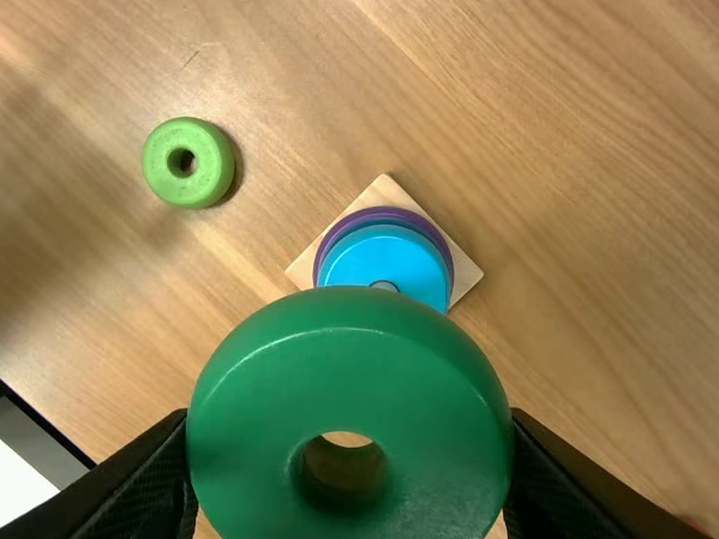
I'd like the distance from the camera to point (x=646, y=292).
28.9 cm
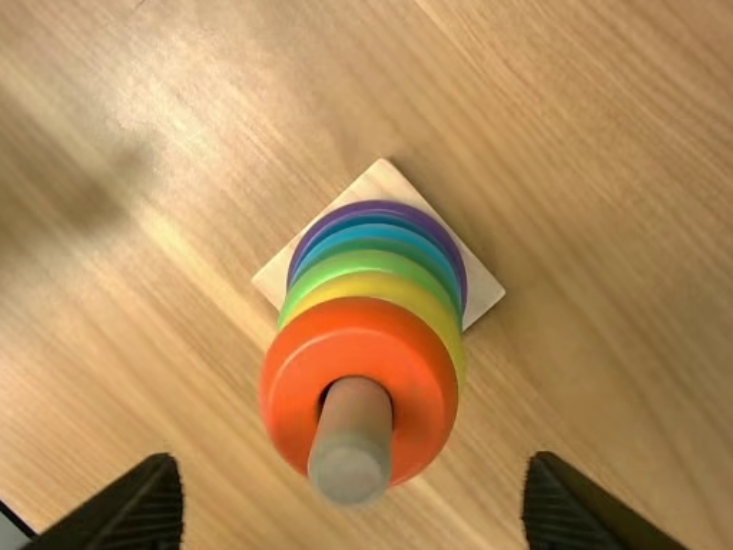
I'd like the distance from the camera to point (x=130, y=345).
28.5 cm
